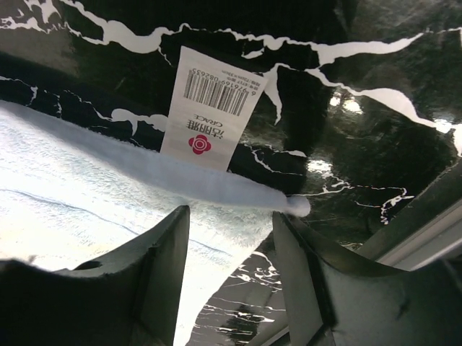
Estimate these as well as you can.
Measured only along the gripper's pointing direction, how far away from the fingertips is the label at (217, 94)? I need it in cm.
0.8
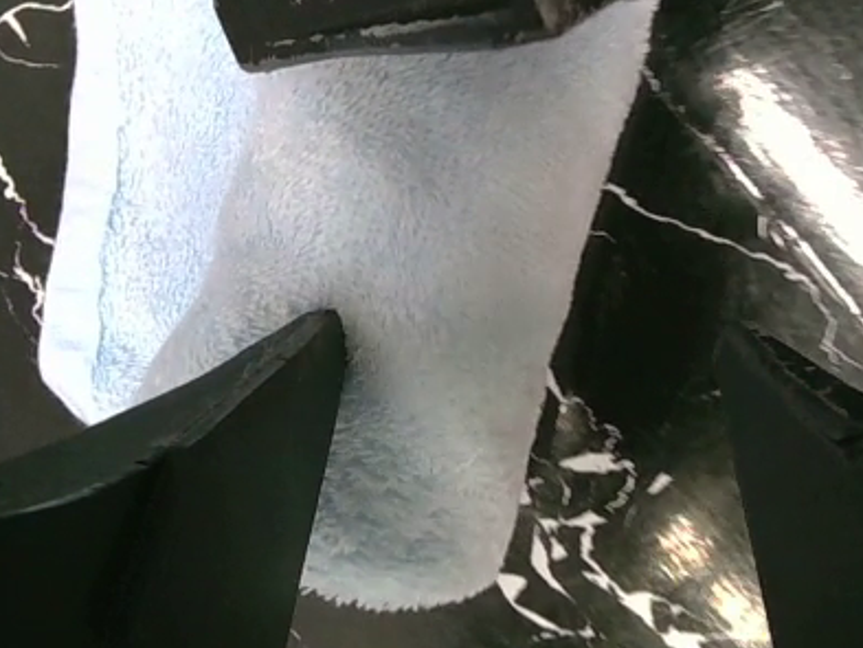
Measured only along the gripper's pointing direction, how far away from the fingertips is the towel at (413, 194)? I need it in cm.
1.9
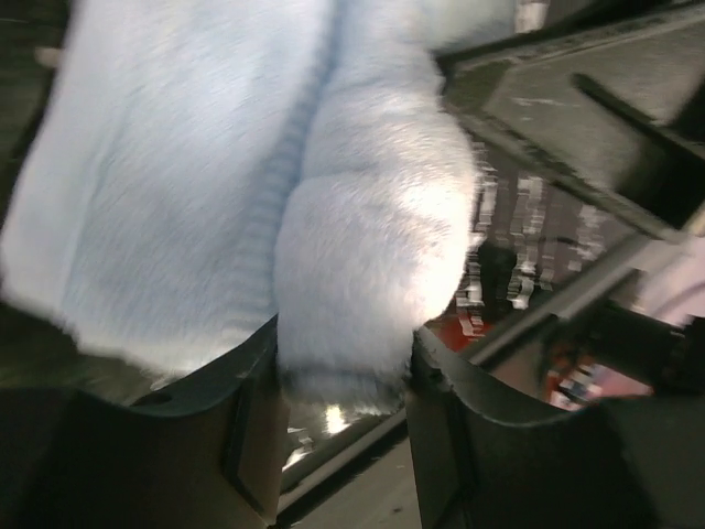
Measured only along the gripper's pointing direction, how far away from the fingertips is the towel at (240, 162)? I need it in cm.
4.6
